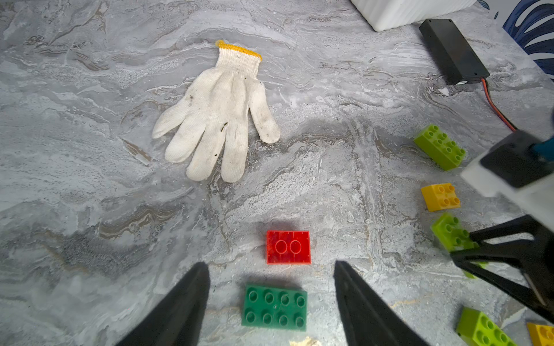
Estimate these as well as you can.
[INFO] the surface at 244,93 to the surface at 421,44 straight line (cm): 39.2
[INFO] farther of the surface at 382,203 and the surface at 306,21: surface at 306,21
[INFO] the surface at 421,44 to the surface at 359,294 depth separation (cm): 33.1
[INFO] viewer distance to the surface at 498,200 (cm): 29.0
